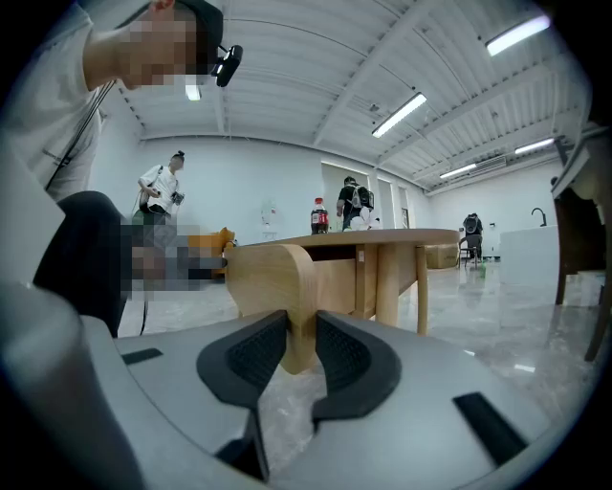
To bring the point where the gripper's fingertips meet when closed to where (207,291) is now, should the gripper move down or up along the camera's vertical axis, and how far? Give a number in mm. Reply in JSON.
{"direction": "down", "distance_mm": 499}

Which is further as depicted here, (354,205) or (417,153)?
(417,153)

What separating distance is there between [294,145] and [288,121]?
60.1cm

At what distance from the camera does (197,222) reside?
2.173 m

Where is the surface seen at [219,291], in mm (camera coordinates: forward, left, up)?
(1394, 914, -557)

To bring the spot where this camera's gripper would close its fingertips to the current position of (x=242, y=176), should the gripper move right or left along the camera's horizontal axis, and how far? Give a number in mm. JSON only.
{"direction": "left", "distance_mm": 1152}

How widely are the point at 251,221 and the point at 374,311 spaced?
2550mm

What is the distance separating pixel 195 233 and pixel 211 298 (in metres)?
1.572

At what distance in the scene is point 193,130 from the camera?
207.5 centimetres

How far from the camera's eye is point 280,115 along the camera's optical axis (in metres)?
2.196

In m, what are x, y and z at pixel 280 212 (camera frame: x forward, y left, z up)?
(2.672, 0.432, 0.515)

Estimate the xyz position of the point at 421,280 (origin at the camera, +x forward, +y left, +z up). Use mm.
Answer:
(358, -357, -123)

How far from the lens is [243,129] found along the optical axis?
2.402 m

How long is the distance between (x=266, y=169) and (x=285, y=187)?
0.521m

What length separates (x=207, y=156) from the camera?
2.295 metres

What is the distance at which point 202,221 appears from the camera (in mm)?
2205

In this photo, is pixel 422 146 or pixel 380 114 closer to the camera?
pixel 380 114

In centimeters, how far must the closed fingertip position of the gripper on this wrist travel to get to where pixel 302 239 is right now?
12.4

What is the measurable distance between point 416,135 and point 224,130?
403.5 cm

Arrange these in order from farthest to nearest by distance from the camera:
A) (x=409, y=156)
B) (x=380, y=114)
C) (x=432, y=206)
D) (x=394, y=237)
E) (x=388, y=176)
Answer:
1. (x=432, y=206)
2. (x=388, y=176)
3. (x=409, y=156)
4. (x=380, y=114)
5. (x=394, y=237)

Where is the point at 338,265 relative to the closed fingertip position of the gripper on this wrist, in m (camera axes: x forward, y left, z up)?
(0.033, -0.042, 0.028)

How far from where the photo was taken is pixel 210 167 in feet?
7.561

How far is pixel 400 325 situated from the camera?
2.246 ft

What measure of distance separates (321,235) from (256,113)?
124.26 inches

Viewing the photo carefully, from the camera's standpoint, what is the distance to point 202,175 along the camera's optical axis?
2244 millimetres

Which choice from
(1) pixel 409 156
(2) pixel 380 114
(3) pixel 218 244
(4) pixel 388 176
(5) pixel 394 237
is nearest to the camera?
(5) pixel 394 237

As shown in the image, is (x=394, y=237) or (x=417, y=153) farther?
(x=417, y=153)
